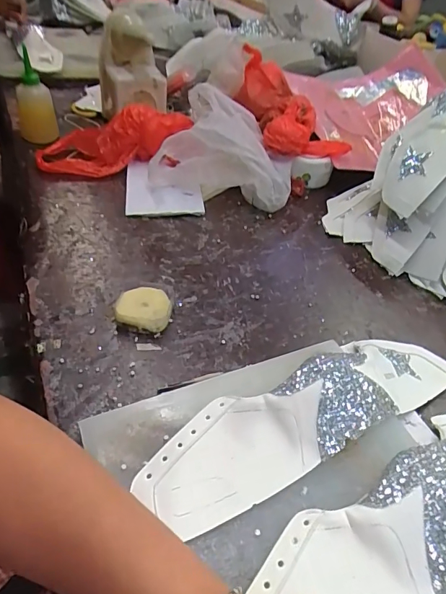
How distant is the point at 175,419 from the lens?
0.37 meters

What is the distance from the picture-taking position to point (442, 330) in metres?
0.56

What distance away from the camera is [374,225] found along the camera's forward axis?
2.187 feet

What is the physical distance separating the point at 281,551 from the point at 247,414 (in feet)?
0.35

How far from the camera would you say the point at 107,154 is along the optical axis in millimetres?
792

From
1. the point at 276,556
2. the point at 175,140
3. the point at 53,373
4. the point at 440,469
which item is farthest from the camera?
the point at 175,140

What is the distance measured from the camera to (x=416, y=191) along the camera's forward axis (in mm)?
593

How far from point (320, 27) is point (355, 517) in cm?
97.5

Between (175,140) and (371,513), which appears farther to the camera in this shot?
(175,140)

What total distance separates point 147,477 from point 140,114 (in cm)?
62.4

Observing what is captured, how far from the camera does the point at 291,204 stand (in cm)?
74.6

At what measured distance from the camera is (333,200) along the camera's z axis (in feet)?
2.53

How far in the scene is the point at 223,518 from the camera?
313 mm

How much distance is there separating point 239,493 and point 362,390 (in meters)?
0.14

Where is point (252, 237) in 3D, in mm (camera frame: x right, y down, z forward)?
(46, -94, 671)

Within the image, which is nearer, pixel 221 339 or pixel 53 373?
pixel 53 373

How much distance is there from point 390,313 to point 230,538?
376mm

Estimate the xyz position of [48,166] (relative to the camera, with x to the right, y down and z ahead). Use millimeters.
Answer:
(-305, -228, 740)

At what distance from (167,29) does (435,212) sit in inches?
41.68

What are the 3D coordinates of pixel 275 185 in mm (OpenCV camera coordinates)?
(84, -178, 675)

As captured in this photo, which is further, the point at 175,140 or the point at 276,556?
the point at 175,140

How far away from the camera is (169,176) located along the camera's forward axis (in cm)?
72.4

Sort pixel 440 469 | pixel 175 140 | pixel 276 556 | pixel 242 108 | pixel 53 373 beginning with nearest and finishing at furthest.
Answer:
1. pixel 276 556
2. pixel 440 469
3. pixel 53 373
4. pixel 175 140
5. pixel 242 108
